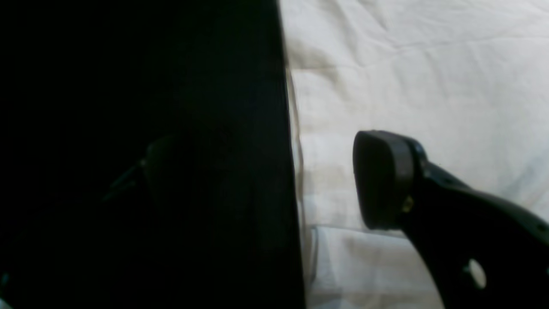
Q: Could you estimate how far the shirt at pixel <407, 77> is from the camera in cm? Tell me briefly.
A: Looks like 18 cm.
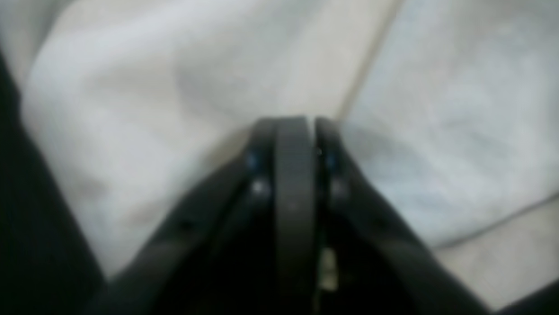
Q: Could you estimate how far point <222, 205> is from the camera in cm? Tell me briefly.
A: Looks like 9 cm.
